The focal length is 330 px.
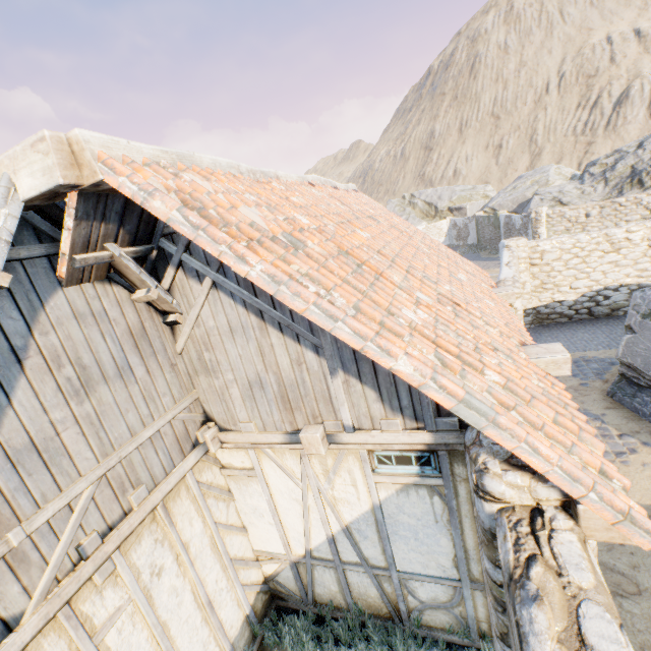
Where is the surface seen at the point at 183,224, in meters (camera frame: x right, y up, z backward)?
(-0.91, 0.65, -2.10)

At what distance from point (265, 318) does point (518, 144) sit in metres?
66.0

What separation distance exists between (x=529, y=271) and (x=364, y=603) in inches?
437

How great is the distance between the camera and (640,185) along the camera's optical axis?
809 inches

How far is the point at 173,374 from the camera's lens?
3.55 m

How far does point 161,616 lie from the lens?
10.7 feet

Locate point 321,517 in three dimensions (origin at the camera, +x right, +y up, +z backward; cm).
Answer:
(-4, -233, -395)

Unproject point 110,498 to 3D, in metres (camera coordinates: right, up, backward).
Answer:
(-1.84, -1.48, -2.78)

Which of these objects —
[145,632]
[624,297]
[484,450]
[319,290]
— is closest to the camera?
[319,290]

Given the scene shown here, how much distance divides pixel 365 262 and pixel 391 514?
2.79 metres

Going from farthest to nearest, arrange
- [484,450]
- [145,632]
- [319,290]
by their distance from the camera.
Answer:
[145,632] > [484,450] > [319,290]

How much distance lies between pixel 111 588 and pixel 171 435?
1.31 m

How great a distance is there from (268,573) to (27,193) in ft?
17.4

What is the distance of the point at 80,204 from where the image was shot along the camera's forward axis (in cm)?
235

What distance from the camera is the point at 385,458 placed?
340cm

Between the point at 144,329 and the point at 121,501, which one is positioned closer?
the point at 121,501

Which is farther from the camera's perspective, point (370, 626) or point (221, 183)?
point (370, 626)

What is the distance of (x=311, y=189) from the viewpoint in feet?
17.4

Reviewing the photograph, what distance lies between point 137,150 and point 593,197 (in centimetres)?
2949

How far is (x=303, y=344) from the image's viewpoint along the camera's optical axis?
310cm

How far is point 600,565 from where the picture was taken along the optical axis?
437 cm

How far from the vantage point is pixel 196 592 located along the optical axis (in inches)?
145

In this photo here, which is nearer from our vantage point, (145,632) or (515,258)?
(145,632)
